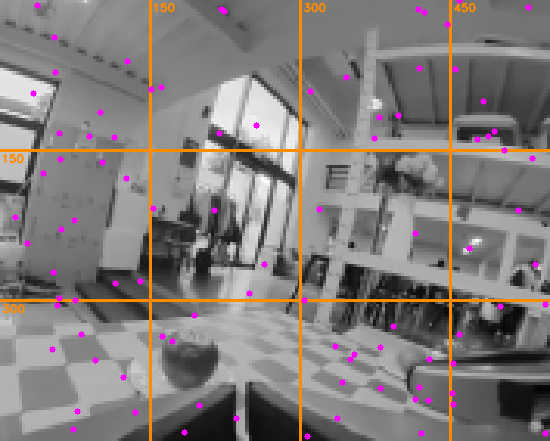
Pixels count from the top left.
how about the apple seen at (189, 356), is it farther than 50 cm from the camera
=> no
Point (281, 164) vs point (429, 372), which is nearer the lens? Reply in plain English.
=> Of point (281, 164) and point (429, 372), the one in front from the camera's view is point (429, 372).
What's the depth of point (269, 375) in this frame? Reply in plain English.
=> Point (269, 375) sits 39 cm from the camera.
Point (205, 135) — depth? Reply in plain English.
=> The depth at point (205, 135) is 430 cm.
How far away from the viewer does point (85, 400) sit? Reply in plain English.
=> From the lens, point (85, 400) is about 20 cm away.
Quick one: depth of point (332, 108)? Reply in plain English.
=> The distance between the lens and point (332, 108) is 633 cm.
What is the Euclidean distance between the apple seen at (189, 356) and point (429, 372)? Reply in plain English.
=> The direct distance between the apple seen at (189, 356) and point (429, 372) works out to 27 cm.
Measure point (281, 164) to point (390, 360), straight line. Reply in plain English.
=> The 3D distance between point (281, 164) and point (390, 360) comes to 616 cm.
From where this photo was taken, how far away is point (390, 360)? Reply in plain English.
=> The distance from the camera to point (390, 360) is 57 cm.
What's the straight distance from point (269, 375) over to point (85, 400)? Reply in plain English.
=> As the crow flies, point (269, 375) to point (85, 400) is 29 cm.
